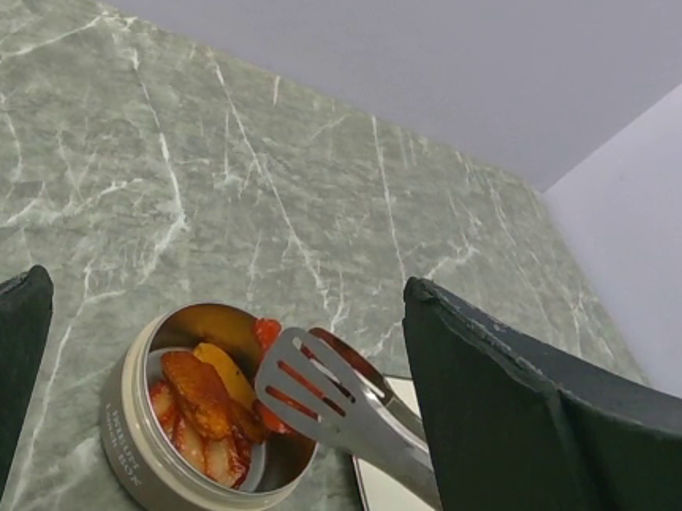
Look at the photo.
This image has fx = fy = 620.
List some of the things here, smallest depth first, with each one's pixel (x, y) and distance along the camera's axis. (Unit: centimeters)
cooked chicken piece: [225, 465]; 31.5 cm
cooked chicken piece: [184, 437]; 31.6 cm
cooked chicken piece: [201, 394]; 32.1 cm
cooked chicken piece: [165, 407]; 32.8 cm
cooked chicken piece: [249, 424]; 35.7 cm

